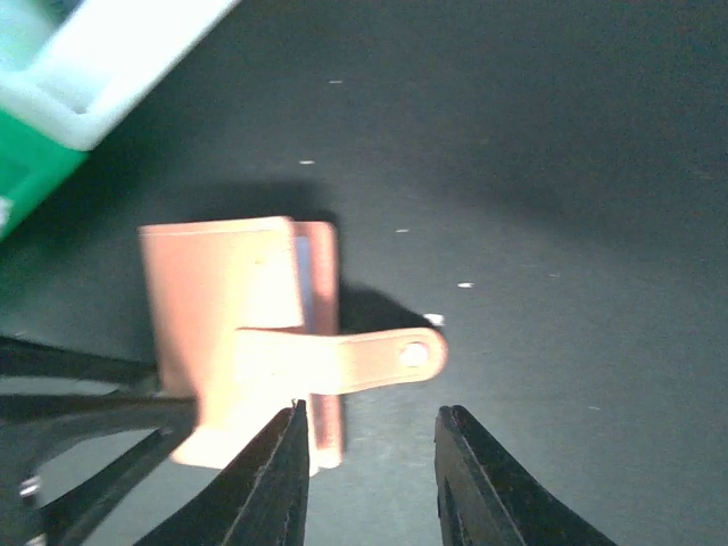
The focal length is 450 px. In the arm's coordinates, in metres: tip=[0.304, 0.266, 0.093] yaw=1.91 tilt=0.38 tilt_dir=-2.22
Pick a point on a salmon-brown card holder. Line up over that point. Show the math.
Salmon-brown card holder: at (243, 290)
Spot straight below the gripper: (415, 334)
Offset right in the image: about -0.061 m
Offset up in the image: about 0.018 m
Image right, in the arm's axes = (cos(yaw), sin(yaw)) = (cos(1.91), sin(1.91)) = (-0.333, 0.943)
Image up, in the arm's axes = (-sin(yaw), cos(yaw)) = (-0.943, -0.333)
Move = offset right * image right + offset up * image up = -0.061 * (-0.333, 0.943) + 0.018 * (-0.943, -0.333) = (0.003, -0.064) m
Target = tip + move = (0.304, 0.266) + (0.003, -0.064) = (0.307, 0.202) m
Length of the move = sqrt(0.003^2 + (-0.064)^2) = 0.064 m
Lined up already (within 0.02 m)? 0.064 >= 0.02, so no
